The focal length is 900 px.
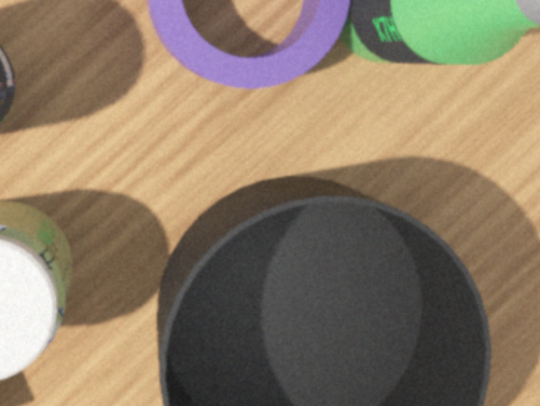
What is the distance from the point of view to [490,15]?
1.157ft

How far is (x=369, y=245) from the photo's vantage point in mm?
553

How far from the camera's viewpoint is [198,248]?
1.533ft

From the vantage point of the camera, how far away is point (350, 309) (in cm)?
55.7

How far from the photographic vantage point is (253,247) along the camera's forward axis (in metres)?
0.541

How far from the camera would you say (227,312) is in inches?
21.45

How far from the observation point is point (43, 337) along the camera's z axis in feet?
1.428

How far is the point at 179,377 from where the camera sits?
1.792ft

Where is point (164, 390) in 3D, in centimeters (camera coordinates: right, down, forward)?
(-5.2, 9.1, 45.1)

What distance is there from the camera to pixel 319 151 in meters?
0.543
